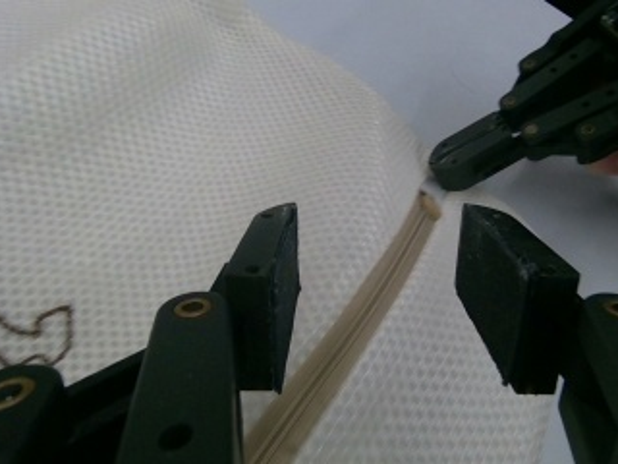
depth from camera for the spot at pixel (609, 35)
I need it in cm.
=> about 18.2 cm
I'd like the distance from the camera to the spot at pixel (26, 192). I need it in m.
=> about 0.173 m
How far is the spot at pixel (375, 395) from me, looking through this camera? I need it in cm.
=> about 15.7 cm
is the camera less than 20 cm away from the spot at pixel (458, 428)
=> yep
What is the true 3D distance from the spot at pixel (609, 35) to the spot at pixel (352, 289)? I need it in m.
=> about 0.166 m
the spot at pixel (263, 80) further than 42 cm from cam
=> nope
